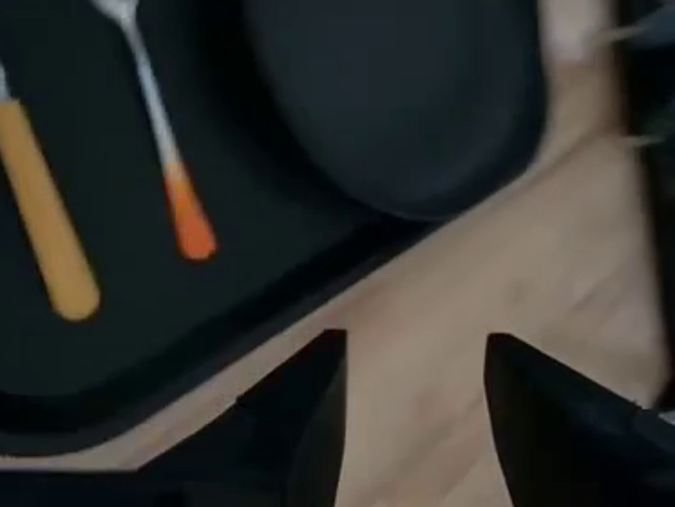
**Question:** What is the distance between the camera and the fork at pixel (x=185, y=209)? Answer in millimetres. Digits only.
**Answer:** 298

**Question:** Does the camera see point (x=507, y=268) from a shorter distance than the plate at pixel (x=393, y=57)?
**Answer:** no

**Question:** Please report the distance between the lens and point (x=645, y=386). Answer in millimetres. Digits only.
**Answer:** 641

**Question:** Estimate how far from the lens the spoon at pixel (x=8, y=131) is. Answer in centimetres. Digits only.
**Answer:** 24.9

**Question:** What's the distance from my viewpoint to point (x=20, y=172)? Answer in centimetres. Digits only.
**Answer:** 25.3

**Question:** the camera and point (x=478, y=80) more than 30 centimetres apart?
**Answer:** yes

